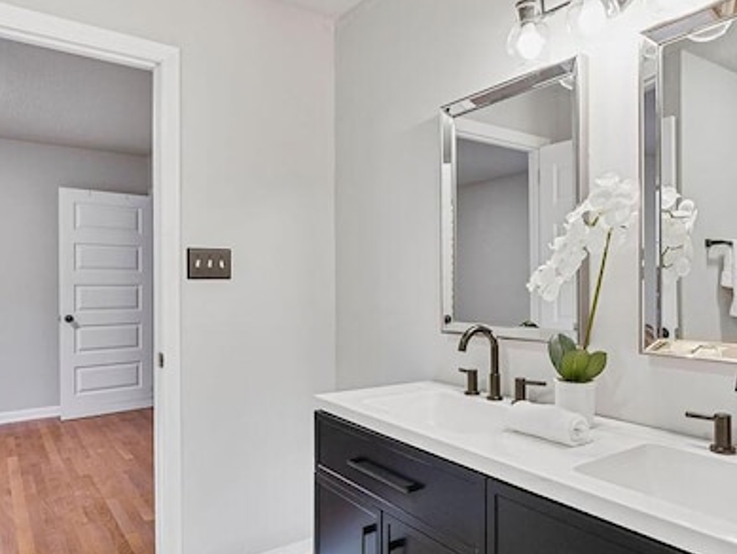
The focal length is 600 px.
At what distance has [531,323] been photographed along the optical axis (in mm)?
1816

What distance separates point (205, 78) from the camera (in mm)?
2504

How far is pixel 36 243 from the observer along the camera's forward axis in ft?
18.3

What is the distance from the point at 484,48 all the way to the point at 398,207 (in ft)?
2.23

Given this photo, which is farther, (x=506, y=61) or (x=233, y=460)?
(x=233, y=460)

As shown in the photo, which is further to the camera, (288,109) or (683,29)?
(288,109)

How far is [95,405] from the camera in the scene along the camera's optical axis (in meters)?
5.69

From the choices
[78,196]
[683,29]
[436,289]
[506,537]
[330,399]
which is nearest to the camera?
[506,537]

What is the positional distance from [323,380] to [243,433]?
423 millimetres

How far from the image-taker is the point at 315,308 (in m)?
2.77

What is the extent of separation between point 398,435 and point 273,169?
4.98 ft

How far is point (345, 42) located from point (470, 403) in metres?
1.75

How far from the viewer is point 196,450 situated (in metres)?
2.45

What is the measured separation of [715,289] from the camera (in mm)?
1316

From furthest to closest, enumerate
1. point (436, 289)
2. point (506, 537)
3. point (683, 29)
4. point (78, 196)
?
point (78, 196), point (436, 289), point (683, 29), point (506, 537)

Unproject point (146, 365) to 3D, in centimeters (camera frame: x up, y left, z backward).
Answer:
(-86, 211, -606)

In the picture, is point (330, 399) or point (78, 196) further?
point (78, 196)

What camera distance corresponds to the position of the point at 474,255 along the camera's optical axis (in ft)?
6.67

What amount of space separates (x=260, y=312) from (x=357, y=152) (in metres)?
0.80

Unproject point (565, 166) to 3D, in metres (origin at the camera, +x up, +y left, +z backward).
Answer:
(0.32, -0.57, -1.70)

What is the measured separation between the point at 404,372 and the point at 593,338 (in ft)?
3.02

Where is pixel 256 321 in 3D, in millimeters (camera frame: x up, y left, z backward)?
(-191, 462, -2613)

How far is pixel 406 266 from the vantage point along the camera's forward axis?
7.72 feet
